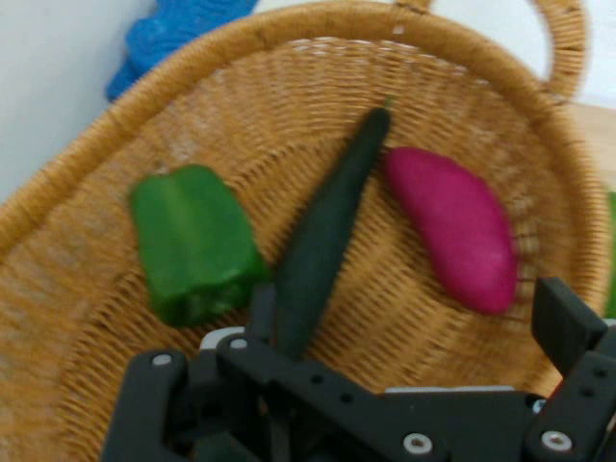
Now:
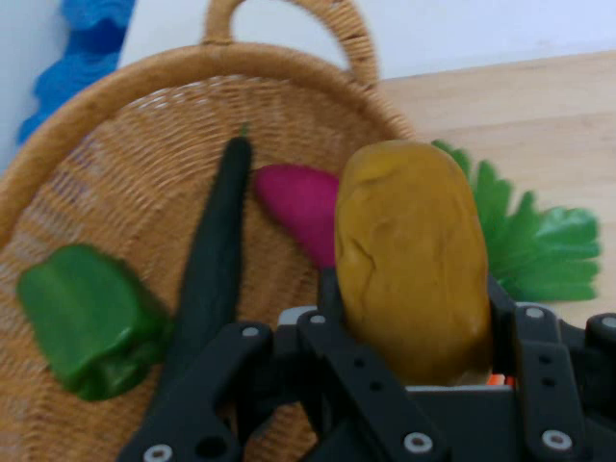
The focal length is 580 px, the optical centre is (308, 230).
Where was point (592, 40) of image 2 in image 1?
out of view
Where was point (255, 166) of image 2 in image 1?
[387, 142]
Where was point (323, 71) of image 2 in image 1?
[514, 72]
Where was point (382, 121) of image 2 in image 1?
[561, 142]
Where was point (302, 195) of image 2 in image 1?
[446, 191]
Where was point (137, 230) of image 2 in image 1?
[247, 169]
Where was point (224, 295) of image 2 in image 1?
[334, 265]
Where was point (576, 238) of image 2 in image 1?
out of view
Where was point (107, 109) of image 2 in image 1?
[270, 39]
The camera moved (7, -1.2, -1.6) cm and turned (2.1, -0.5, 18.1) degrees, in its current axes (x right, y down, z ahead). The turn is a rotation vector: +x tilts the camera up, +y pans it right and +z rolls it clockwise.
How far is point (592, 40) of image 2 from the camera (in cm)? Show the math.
Match in image 1: out of view, so can't triangulate
Depth ≈ 38.5 cm
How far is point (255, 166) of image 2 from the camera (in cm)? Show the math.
Match in image 1: (387, 142)
Lens distortion: small
Without the rotation = (387, 142) rotated by (-2.1, 0.5, -18.1) degrees = (364, 142)
Disparity in x = 364 − 255 = 109 px
Pixels from centre = 364 − 308 = 56 px
Depth = (focal length × move right − pixels from centre × move ahead) / disparity = (580 × 7 − 56 × (-1.6)) / 109 = (4060 − (-89.6)) / 109 = 4149.6 / 109 = 38.1 cm
